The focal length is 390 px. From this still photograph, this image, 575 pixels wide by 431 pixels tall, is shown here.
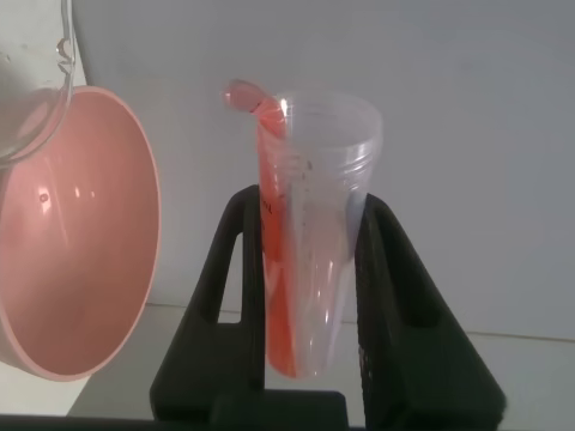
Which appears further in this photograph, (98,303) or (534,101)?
(534,101)

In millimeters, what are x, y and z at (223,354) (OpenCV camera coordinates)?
(-12, 27, 75)

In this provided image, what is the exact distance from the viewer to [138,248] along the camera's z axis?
26.7 centimetres

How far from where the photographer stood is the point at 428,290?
0.09 metres

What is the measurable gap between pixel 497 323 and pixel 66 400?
413 mm

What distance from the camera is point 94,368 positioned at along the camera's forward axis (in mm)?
196

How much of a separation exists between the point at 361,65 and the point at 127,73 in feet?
0.58

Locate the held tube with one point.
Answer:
(313, 240)

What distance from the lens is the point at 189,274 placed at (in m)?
0.40

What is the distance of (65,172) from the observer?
0.24m

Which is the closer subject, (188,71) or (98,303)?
(98,303)

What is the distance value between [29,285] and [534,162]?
1.229ft

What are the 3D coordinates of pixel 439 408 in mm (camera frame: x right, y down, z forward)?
(25, 32, 65)

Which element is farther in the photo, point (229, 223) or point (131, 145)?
point (131, 145)

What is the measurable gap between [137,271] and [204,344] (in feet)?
0.67

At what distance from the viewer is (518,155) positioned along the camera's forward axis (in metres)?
0.32

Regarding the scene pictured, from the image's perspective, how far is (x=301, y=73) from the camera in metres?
0.29

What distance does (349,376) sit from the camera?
0.45 m
